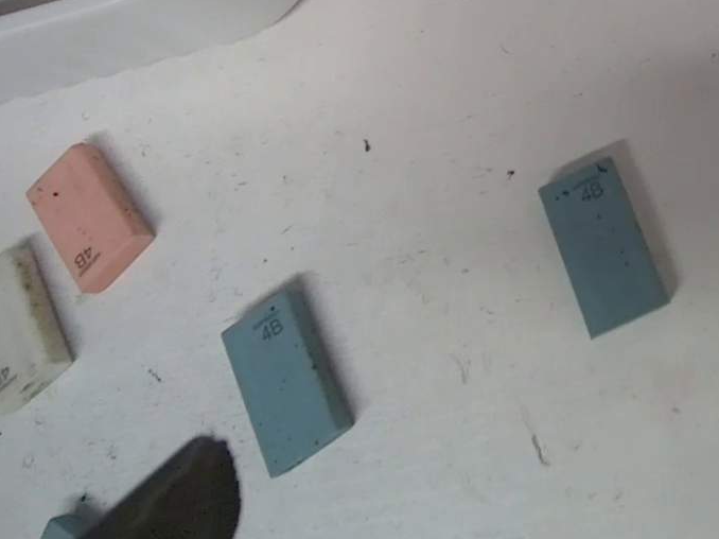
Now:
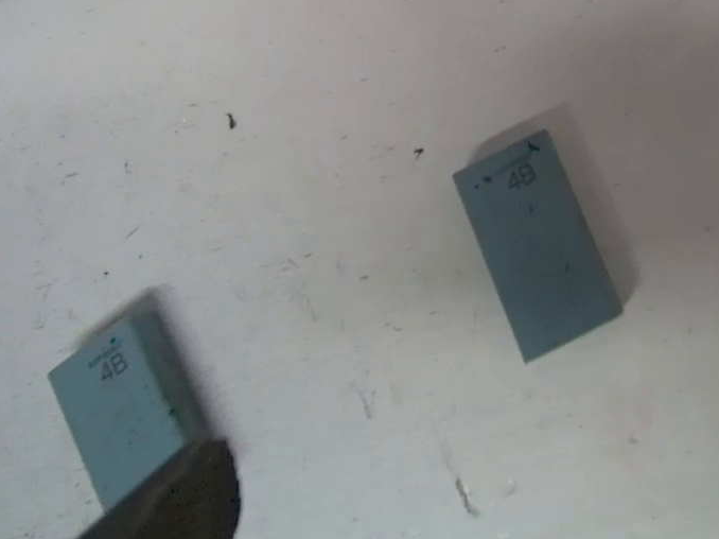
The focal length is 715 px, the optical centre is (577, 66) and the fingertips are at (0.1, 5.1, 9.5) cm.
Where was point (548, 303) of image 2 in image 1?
[610, 292]
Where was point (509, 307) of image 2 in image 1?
[579, 294]
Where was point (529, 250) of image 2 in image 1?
[596, 249]
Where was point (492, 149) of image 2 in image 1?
[569, 170]
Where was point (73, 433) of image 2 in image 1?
[238, 382]
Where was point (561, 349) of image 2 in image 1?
[620, 329]
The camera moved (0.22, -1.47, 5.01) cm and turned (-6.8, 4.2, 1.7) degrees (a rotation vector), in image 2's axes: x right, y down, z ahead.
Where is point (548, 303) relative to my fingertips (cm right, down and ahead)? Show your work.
Match in image 1: (610, 292)
Lens distortion: small
Without the rotation = (610, 292) rotated by (6.8, -4.2, -1.7) degrees = (563, 201)
Shift in y = 201 - 303 = -102 px
Pixels from centre = 201 - 66 = 135 px
Depth = (focal length * move down - pixels from centre * move ahead) / shift = (715 * (-1.47) - 135 * 5.01) / (-102) = (-1051.05 - 676.35) / (-102) = -1727.4 / (-102) = 16.9 cm
Right of the camera ≈ -0.7 cm
Down from the camera ≈ 5.3 cm
From the fingertips = (right, down, depth) - fingertips = (-0.7, 5.3, 16.9) - (0.1, 5.1, 9.5) = (-0.8, 0.2, 7.4) cm
Would the fingertips close on that exact spot? no
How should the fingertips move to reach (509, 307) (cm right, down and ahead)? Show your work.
Match in image 1: (579, 294)
Lens distortion: small
Without the rotation = (579, 294) rotated by (6.8, -4.2, -1.7) degrees = (533, 204)
Shift in y = 204 - 307 = -103 px
Pixels from centre = 204 - 66 = 138 px
Depth = (focal length * move down - pixels from centre * move ahead) / shift = (715 * (-1.47) - 138 * 5.01) / (-103) = (-1051.05 - 691.38) / (-103) = -1742.43 / (-103) = 16.9 cm
Right of the camera ≈ -1.6 cm
Down from the camera ≈ 5.3 cm
From the fingertips = (right, down, depth) - fingertips = (-1.6, 5.3, 16.9) - (0.1, 5.1, 9.5) = (-1.7, 0.2, 7.4) cm
Would the fingertips close on that exact spot? no
